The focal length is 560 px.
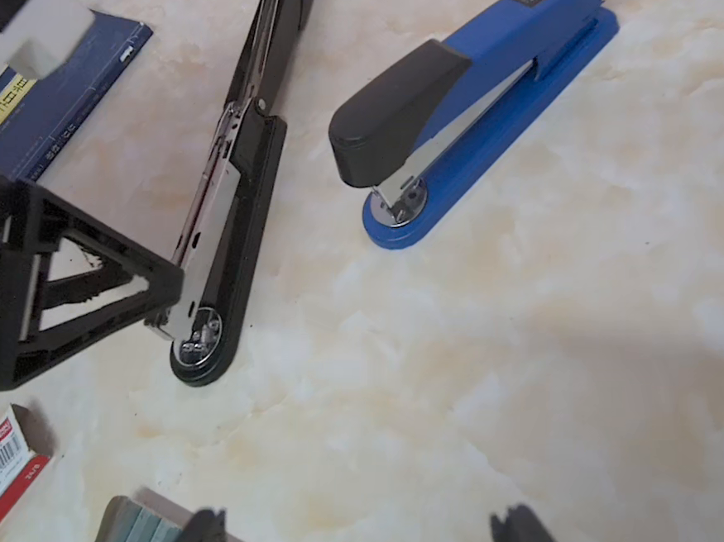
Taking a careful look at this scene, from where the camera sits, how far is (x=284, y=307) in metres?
0.277

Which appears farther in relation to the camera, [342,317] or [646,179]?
[342,317]

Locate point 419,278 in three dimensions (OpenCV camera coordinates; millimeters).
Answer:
(26, 2, 252)

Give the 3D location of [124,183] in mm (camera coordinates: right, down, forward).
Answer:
(-164, -58, 379)

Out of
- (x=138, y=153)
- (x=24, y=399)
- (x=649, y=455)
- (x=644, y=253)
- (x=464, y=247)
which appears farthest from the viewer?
(x=138, y=153)

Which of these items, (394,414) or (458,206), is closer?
(394,414)

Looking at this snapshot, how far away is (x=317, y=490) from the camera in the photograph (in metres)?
0.231

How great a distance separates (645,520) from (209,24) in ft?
1.343

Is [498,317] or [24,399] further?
[24,399]

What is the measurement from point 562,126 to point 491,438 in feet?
0.443

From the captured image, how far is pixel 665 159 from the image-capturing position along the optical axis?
8.94 inches

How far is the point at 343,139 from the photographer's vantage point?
0.215 meters

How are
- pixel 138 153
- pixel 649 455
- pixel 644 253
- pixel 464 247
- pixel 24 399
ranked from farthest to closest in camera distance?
pixel 138 153 > pixel 24 399 > pixel 464 247 > pixel 644 253 > pixel 649 455

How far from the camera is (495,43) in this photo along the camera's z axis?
0.226 m

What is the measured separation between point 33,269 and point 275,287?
4.70 inches

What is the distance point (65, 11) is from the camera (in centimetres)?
20.0

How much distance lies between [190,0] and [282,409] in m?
0.357

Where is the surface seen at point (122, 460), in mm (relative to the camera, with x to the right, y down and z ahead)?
(-117, 86, 278)

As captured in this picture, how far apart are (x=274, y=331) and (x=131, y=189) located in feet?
0.560

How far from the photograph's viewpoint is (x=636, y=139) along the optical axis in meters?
0.235

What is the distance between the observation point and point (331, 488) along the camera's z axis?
0.751 feet

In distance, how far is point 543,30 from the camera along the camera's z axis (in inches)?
9.31

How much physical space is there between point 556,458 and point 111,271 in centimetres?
21.1
